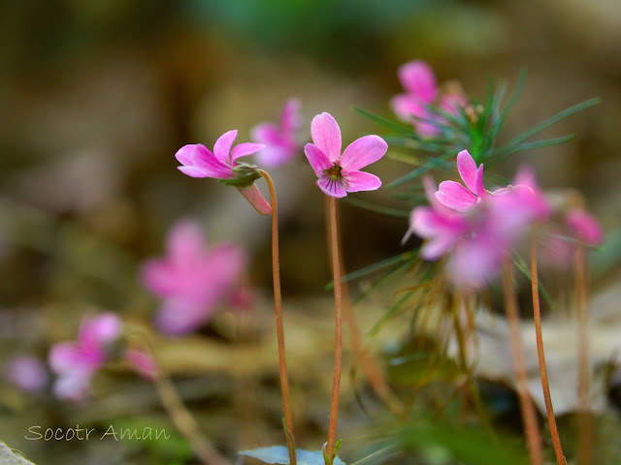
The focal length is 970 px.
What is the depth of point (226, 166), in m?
0.20
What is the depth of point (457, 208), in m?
0.19
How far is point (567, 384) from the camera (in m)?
0.28
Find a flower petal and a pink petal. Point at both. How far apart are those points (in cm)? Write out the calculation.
Flower petal: pixel (326, 136), depth ≈ 19.9 cm
Pink petal: pixel (202, 163), depth ≈ 19.8 cm
Difference in the image plane ≈ 2.6 cm
Depth difference = 19.9 − 19.8 = 0.1 cm
Straight-line distance = √(difference in the image plane² + depth difference²) = √(2.6² + 0.1²) = 2.6 cm
